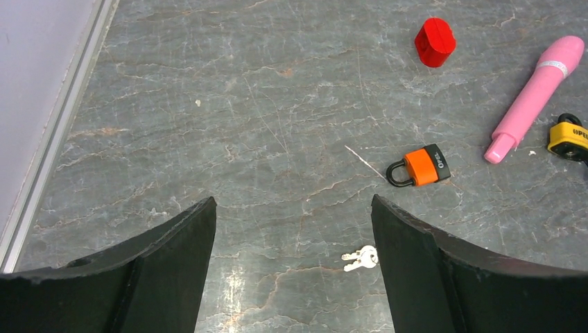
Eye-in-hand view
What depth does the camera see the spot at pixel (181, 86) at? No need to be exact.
~0.40 m.
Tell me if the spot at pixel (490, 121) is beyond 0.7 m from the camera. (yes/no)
No.
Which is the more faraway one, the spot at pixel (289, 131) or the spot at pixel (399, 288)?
The spot at pixel (289, 131).
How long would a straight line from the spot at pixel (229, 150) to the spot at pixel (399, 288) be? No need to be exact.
~0.30 m.
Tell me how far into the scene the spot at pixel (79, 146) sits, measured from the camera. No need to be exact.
~0.36 m.
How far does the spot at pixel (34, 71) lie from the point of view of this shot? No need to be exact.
~0.39 m.
